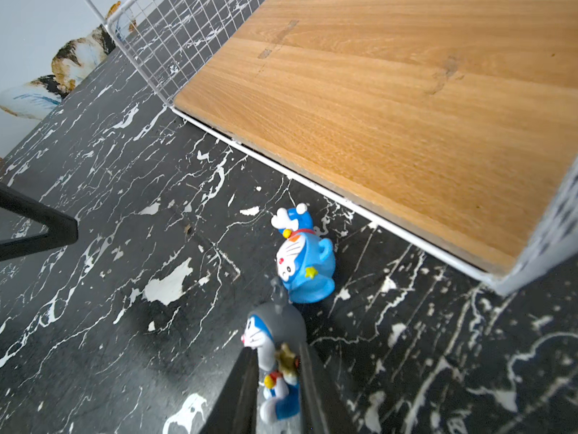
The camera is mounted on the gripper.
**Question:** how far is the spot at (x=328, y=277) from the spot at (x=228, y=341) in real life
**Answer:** roughly 69 millimeters

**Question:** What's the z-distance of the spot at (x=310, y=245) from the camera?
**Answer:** roughly 110 millimeters

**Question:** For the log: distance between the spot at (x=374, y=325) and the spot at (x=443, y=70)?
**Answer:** roughly 146 millimeters

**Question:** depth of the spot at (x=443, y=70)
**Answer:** roughly 153 millimeters

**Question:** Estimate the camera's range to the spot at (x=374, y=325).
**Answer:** roughly 116 millimeters

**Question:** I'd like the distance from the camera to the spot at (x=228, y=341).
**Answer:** roughly 135 millimeters

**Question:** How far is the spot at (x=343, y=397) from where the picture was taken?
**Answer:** roughly 67 millimeters

